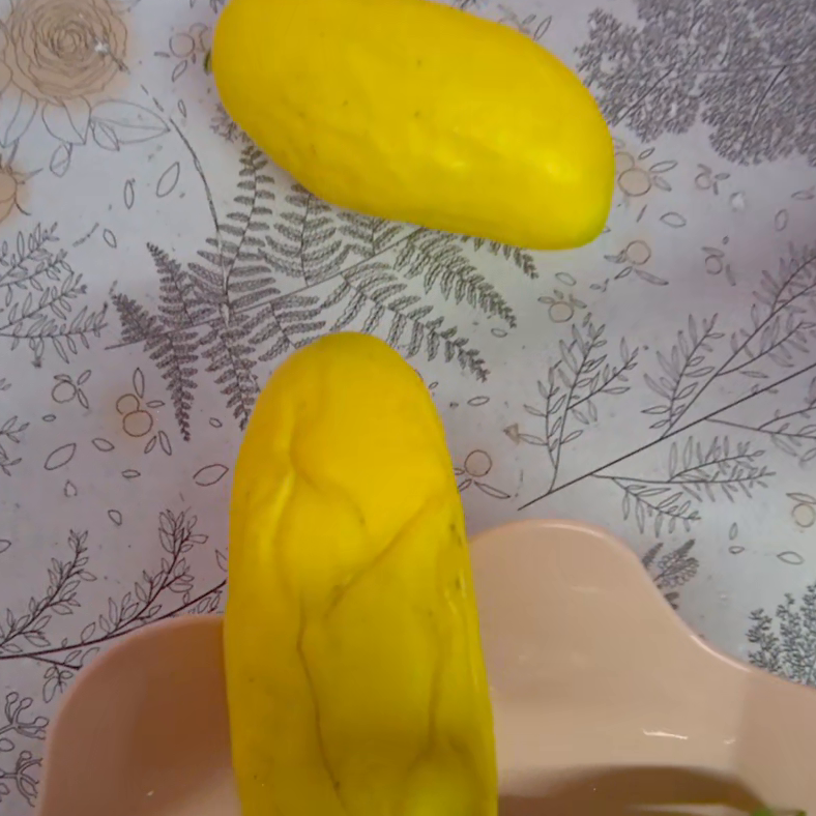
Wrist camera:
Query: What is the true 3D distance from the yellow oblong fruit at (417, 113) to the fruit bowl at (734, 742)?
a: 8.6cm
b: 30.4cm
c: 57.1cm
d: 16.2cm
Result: d: 16.2cm
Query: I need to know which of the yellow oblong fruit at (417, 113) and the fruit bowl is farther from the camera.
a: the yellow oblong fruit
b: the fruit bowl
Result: a: the yellow oblong fruit
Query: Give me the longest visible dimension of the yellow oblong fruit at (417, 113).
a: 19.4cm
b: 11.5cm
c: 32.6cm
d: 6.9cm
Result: b: 11.5cm
